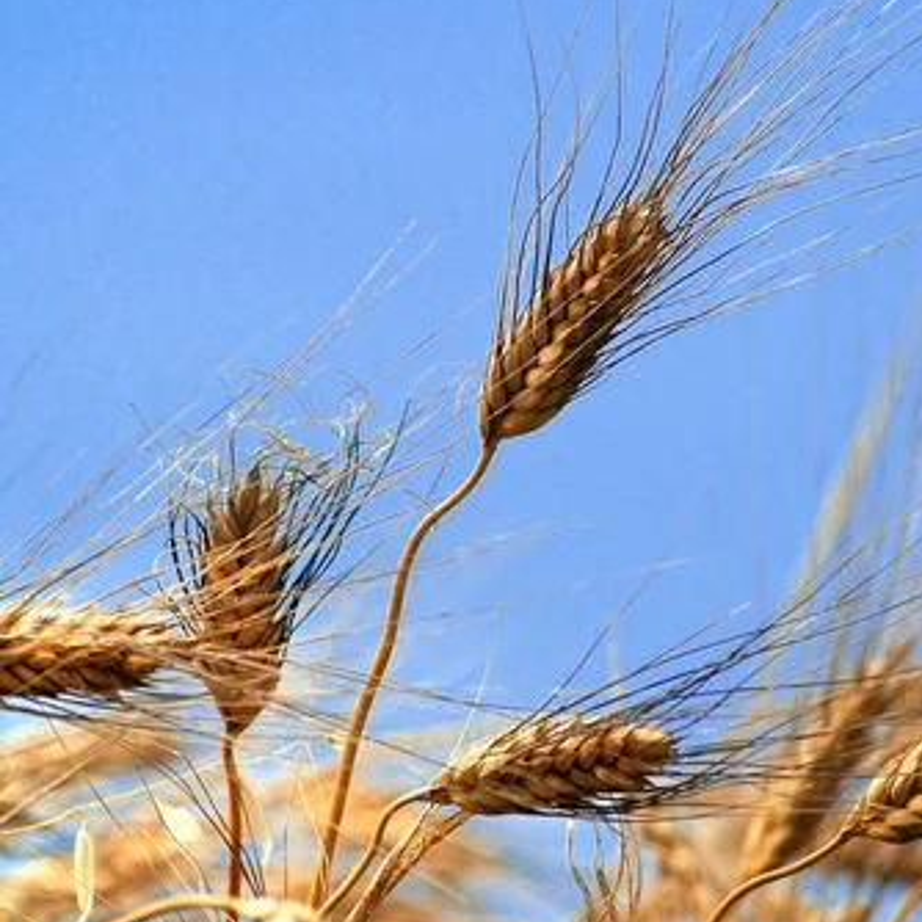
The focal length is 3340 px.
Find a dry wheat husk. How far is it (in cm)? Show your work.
Pixel: (241, 597)
Opposite edges: (236, 732), (249, 467)
Size in pixels = sqrt((249 - 236)^2 + (732 - 467)^2) = 265 px
Actual size: about 6.0 cm
Depth = focal length * actual size / size in pixels = 3340 * 6.0 / 265 = 75.6 cm
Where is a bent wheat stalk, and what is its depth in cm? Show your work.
Pixel: (382, 672)
Opposite edges: (310, 898), (487, 445)
Size in pixels = sqrt((487 - 310)^2 + (898 - 445)^2) = 486 px
Actual size: about 10.5 cm
Depth = focal length * actual size / size in pixels = 3340 * 10.5 / 486 = 72.2 cm
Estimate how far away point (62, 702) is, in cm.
67.9
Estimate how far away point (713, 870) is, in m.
0.86
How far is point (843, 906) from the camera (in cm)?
84.0
